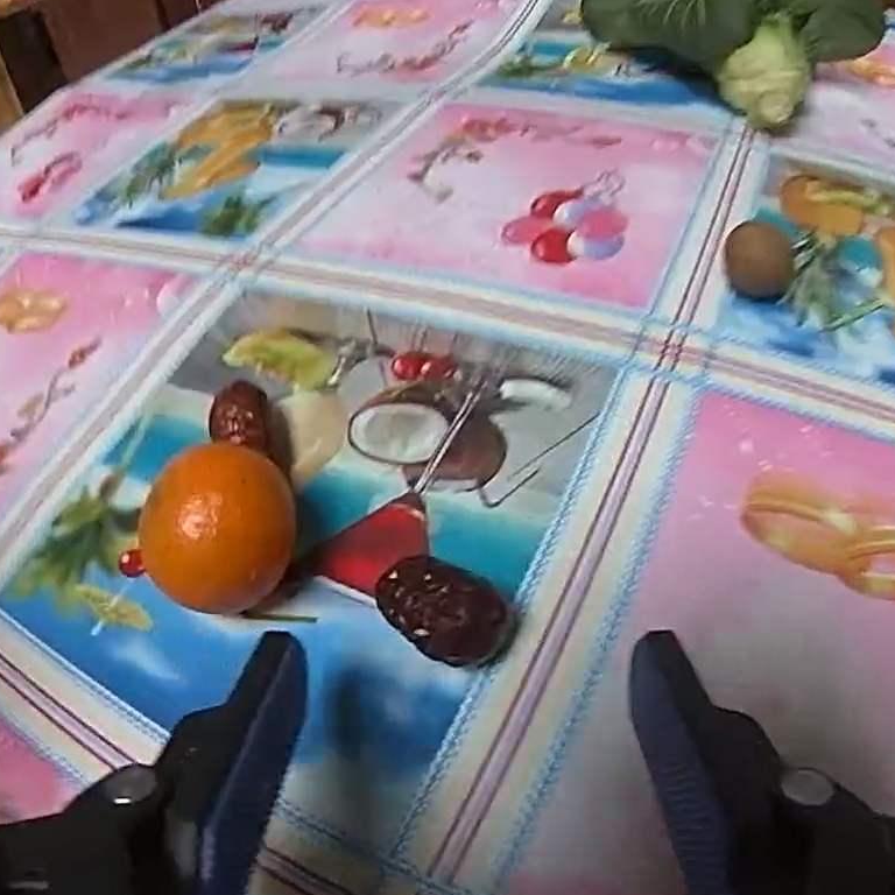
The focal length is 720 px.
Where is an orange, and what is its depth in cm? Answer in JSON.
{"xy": [216, 528], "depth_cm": 12.6}
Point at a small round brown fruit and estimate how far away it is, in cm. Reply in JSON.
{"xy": [760, 255], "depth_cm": 17.6}
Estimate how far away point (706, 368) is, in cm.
17.2
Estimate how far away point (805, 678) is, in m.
0.12
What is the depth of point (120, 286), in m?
0.23
